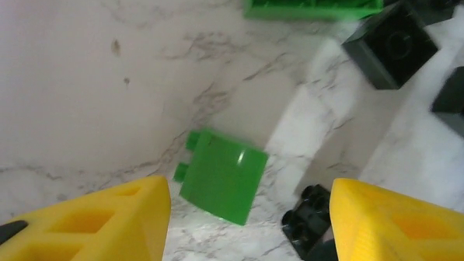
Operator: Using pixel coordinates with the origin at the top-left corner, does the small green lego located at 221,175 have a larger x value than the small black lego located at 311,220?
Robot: No.
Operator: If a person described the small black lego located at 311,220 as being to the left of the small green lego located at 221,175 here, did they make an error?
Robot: Yes.
